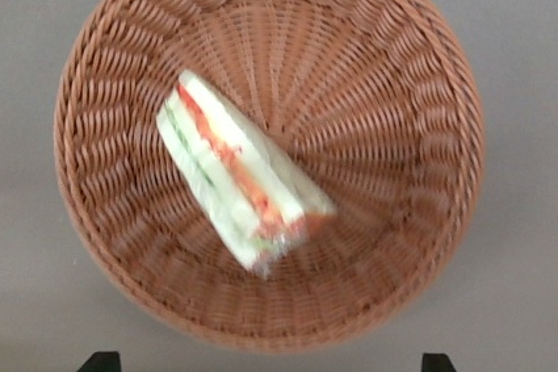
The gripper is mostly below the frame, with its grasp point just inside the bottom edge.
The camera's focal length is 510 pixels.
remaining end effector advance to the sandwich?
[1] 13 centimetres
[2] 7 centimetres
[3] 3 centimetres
1
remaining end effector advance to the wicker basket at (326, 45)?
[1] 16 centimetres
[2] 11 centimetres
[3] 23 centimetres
3
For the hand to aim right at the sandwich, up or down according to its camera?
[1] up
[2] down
1
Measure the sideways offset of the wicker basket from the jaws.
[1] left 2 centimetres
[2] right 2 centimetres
2
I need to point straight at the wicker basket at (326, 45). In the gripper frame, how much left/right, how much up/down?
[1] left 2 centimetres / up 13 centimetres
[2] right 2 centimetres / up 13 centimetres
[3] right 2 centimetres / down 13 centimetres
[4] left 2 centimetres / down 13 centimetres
2
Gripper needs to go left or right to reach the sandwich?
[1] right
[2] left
2
